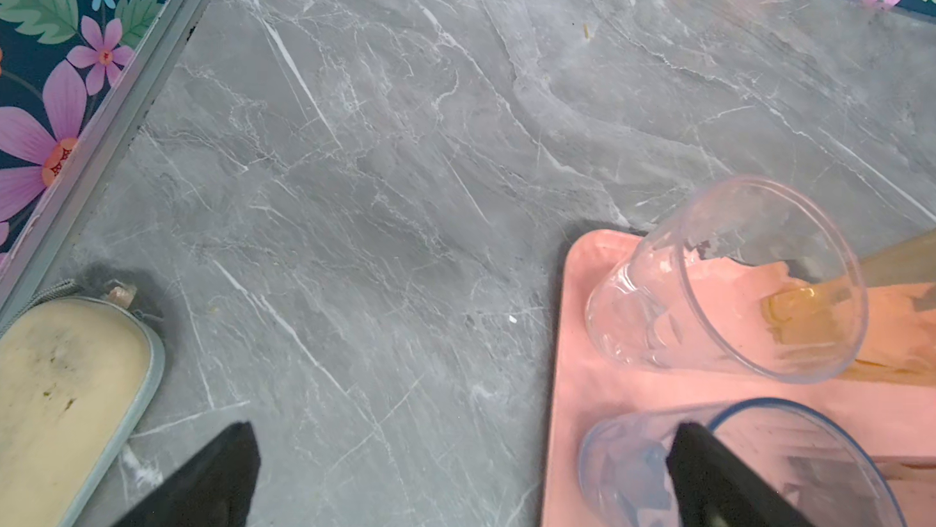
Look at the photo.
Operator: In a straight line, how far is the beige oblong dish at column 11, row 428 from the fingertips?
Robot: 9.9 inches
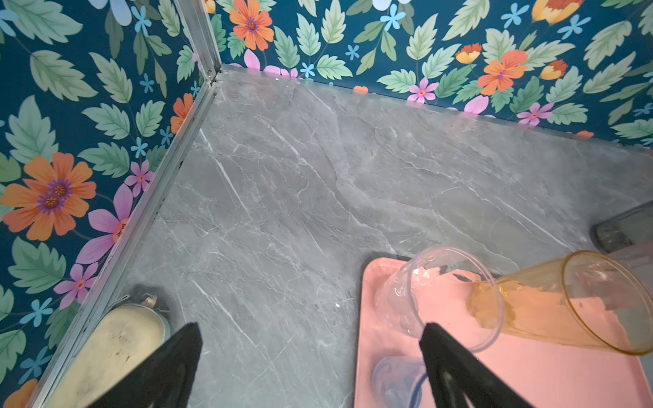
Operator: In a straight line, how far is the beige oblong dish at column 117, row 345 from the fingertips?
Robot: 10.9 inches
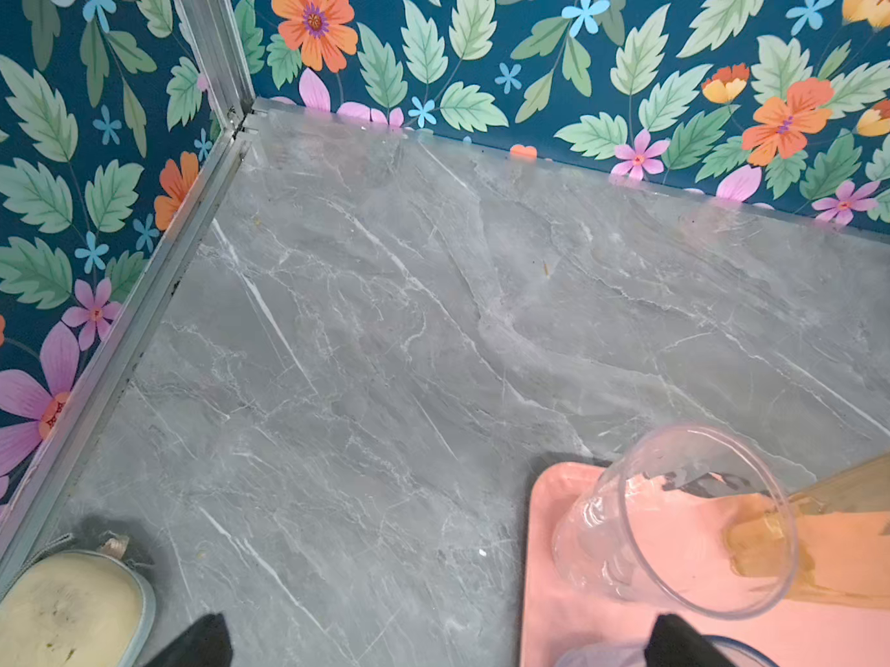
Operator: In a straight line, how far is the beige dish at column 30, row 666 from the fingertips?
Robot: 10.6 inches
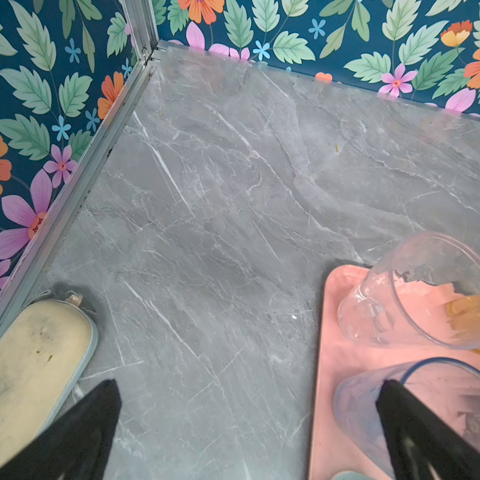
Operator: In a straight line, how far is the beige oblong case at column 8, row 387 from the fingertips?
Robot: 10.1 inches
